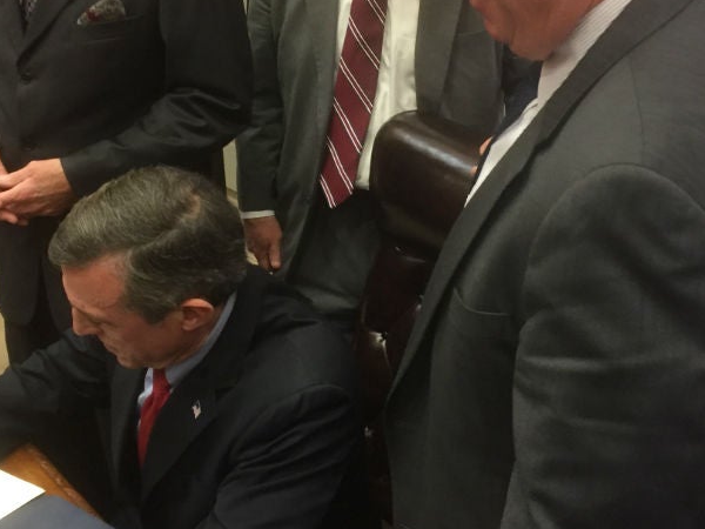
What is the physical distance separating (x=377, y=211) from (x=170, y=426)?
0.49 metres

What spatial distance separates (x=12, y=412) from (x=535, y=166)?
37.2 inches

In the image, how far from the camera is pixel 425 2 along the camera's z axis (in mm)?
1785

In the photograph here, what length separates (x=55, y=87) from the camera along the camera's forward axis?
6.14 feet

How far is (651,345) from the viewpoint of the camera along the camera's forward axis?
83cm

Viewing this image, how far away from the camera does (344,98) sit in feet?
6.16

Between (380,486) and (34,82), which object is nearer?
(380,486)

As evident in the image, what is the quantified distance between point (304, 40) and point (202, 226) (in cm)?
59

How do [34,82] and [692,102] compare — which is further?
[34,82]

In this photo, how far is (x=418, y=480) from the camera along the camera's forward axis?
3.95 ft

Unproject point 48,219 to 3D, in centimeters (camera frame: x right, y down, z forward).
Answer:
(-57, -8, 202)

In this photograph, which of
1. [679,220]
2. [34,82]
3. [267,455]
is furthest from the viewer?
[34,82]

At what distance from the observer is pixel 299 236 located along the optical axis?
1.96 metres

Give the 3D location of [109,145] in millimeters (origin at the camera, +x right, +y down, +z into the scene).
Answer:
(-422, -207, 1877)

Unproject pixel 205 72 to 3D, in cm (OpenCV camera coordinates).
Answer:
(-26, -33, 187)

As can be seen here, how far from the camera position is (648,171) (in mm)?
807

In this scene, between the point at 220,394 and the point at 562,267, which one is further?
the point at 220,394

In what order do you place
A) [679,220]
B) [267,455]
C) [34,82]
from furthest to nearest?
[34,82] > [267,455] > [679,220]

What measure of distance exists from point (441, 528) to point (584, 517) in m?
0.30

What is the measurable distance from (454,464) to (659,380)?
0.32m

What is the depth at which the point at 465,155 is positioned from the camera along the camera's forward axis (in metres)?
1.39

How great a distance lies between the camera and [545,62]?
1.03 meters

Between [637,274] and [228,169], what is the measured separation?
123 inches
